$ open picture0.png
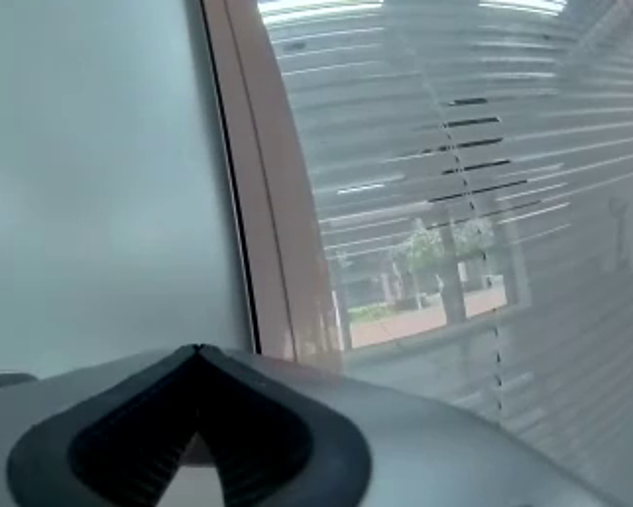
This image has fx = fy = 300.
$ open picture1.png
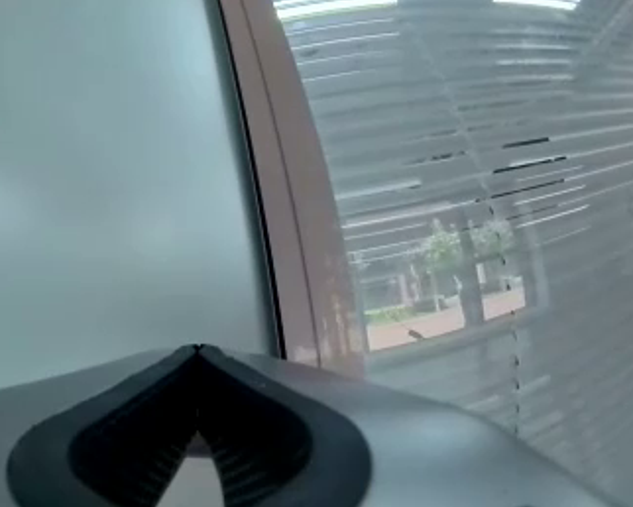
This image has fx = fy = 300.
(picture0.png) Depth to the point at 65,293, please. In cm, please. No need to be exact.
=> 22 cm
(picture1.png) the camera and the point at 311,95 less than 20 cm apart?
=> no
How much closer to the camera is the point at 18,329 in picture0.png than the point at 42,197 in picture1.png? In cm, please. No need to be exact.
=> 3 cm
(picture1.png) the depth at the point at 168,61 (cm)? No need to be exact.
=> 27 cm
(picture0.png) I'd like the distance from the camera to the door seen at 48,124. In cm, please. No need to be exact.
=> 22 cm
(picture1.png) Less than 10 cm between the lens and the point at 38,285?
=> no
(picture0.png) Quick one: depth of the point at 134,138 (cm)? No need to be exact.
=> 24 cm
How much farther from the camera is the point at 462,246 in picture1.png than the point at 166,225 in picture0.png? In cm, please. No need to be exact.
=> 4 cm
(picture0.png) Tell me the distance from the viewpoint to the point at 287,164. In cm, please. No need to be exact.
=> 25 cm
